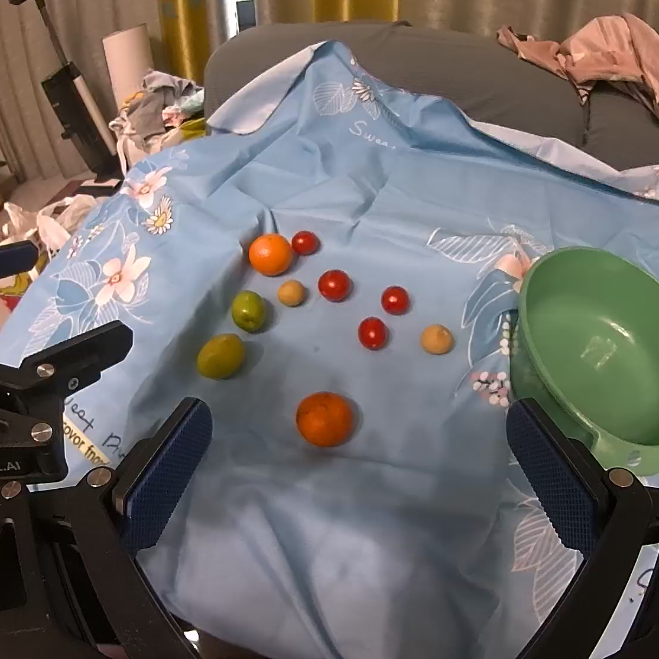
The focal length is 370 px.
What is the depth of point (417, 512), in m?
0.211
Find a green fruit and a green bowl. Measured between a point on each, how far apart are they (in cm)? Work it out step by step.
Green fruit: pixel (221, 356), depth ~ 28.4 cm
Green bowl: pixel (609, 353), depth ~ 30.6 cm
Gap across the image ~ 36.9 cm
Depth gap = 30.6 - 28.4 = 2.2 cm
Distance = sqrt(gap across the image**2 + depth gap**2) = sqrt(36.9**2 + 2.2**2) = 37.0 cm
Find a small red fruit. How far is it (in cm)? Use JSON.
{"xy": [373, 332], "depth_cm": 31.5}
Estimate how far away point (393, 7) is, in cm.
80.8
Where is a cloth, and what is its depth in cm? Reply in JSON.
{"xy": [409, 540], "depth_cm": 20.5}
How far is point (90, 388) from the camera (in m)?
0.275
